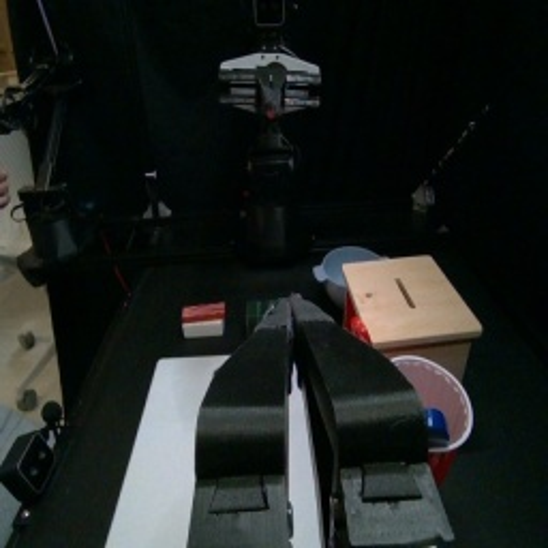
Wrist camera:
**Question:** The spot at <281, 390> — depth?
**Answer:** 80 millimeters

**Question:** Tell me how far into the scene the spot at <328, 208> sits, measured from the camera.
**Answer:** 933 millimeters

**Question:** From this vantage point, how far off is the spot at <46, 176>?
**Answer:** 768 millimeters

